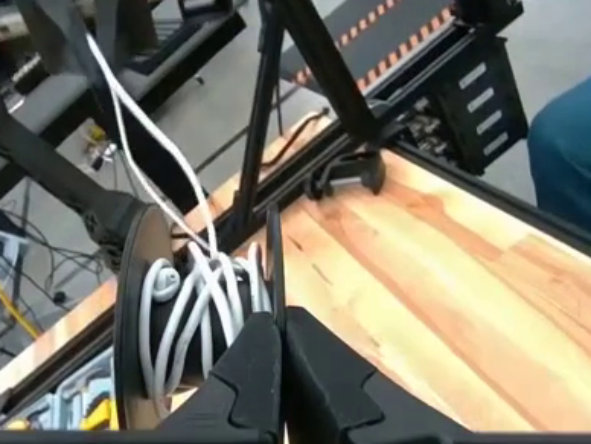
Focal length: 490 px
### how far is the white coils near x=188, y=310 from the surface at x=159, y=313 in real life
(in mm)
7 mm

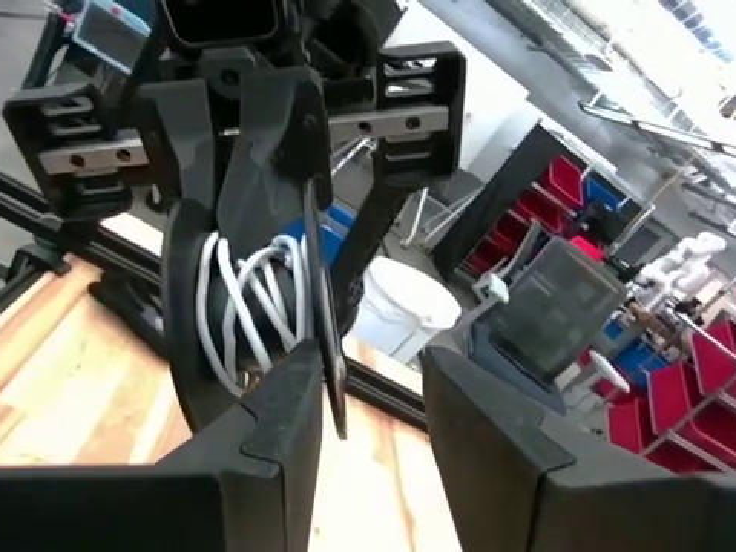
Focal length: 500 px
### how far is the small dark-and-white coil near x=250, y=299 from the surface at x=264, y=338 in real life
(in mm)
11 mm

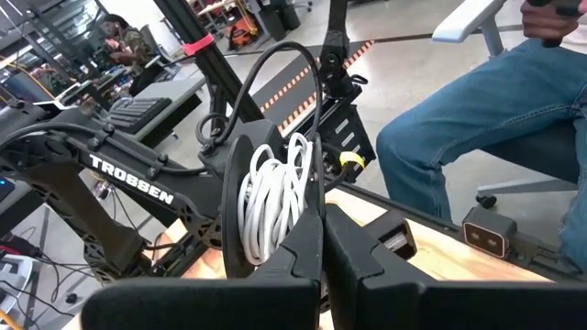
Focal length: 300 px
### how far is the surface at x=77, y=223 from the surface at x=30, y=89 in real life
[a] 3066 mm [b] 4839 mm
[a]

